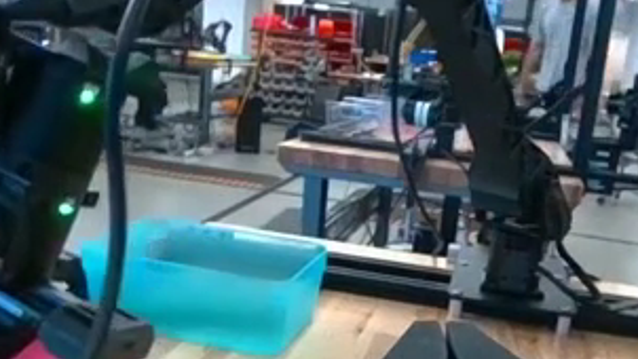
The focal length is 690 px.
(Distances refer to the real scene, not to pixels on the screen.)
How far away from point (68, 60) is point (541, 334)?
0.482m

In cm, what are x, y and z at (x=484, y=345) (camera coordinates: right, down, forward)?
(2.3, 2.3, 9.0)

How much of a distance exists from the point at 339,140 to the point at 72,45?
146.9 centimetres

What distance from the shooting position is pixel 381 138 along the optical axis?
1.848m

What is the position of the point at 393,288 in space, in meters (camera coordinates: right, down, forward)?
(0.079, 0.113, 0.699)

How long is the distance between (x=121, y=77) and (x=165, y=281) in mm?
282

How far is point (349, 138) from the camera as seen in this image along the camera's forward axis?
181.3cm

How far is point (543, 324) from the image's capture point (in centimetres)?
64.7

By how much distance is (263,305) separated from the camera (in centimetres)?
55.2

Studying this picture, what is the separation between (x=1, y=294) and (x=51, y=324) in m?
0.028

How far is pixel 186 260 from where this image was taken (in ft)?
2.250

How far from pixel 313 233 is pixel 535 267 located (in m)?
1.149

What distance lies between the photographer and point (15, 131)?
34.0 centimetres

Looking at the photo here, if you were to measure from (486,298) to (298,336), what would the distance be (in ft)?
0.656

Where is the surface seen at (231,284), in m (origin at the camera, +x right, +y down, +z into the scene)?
(-0.069, 0.085, 0.556)

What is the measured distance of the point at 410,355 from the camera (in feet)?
0.285

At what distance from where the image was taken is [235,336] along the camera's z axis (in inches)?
22.03

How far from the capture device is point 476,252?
2.553ft
